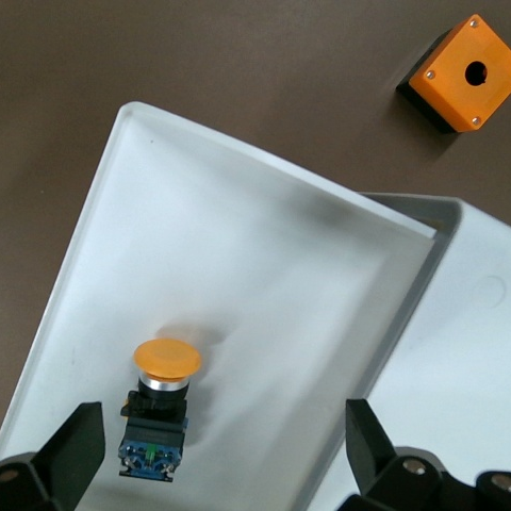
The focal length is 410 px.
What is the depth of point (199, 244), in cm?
24.2
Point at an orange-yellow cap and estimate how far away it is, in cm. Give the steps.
Pixel: (165, 359)
Edge pixels: (134, 359), (200, 359)
Span in pixels = 200 - 134 = 66 px
Physical span ~ 3.6 cm
Distance = focal length * physical span / span in pixels = 410 * 3.6 / 66 = 22.4 cm
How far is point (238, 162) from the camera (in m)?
0.232
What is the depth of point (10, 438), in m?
0.257
